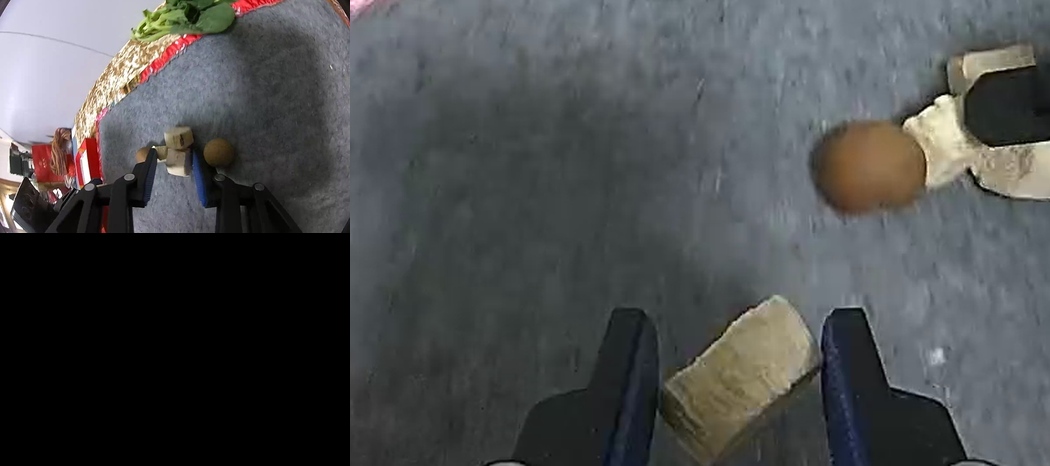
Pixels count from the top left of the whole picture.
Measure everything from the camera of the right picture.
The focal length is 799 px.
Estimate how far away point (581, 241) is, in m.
0.174
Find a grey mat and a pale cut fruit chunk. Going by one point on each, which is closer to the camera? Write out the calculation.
Grey mat: pixel (517, 131), depth ≈ 18.3 cm
Pale cut fruit chunk: pixel (739, 389), depth ≈ 11.4 cm
Depths: 11.4 < 18.3
Answer: pale cut fruit chunk
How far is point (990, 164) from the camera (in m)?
0.199
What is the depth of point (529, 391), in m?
0.153
